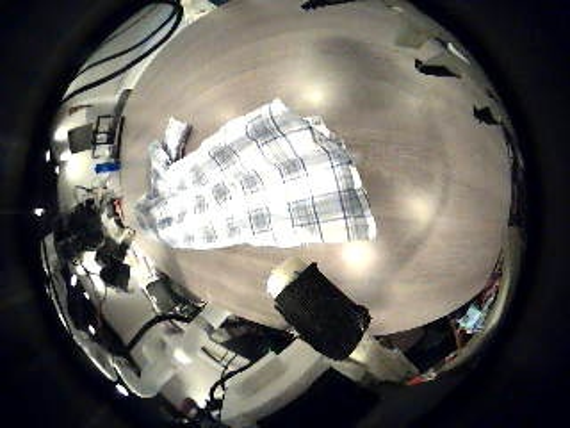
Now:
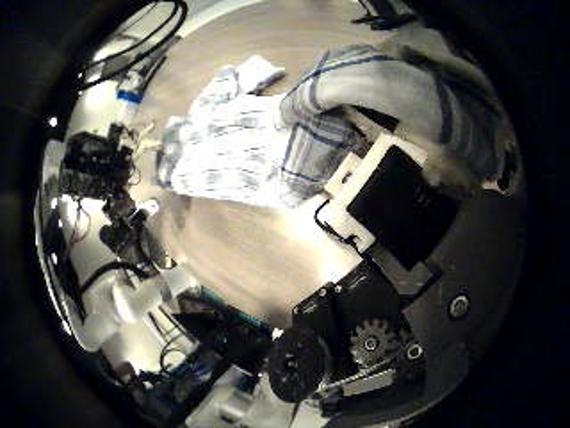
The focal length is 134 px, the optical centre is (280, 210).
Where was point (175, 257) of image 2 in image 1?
[205, 298]
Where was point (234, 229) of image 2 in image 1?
[240, 269]
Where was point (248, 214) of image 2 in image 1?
[246, 257]
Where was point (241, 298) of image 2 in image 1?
[268, 317]
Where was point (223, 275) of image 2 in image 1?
[247, 304]
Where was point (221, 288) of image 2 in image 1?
[250, 313]
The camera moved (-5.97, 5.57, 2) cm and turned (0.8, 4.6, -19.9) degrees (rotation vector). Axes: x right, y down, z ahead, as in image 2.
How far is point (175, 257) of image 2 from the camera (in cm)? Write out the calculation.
Same point in image 1: (205, 298)
Lens distortion: too large to triangulate
Depth ≈ 33.3 cm
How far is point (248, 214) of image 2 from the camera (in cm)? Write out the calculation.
Same point in image 1: (246, 257)
Lens distortion: small
Corrected for the turn = (246, 257) rotated by (-0.8, -4.6, 19.9) degrees = (219, 244)
Parallax in y = 244 − 214 = 30 px
Pixels from centre = 244 − 210 = 34 px
Depth = (focal length × move down − pixels from centre × move ahead) / parallax = (134 × 5.57 − 34 × 2) / 30 = (746.38 − 68) / 30 = 678.38 / 30 = 22.6 cm
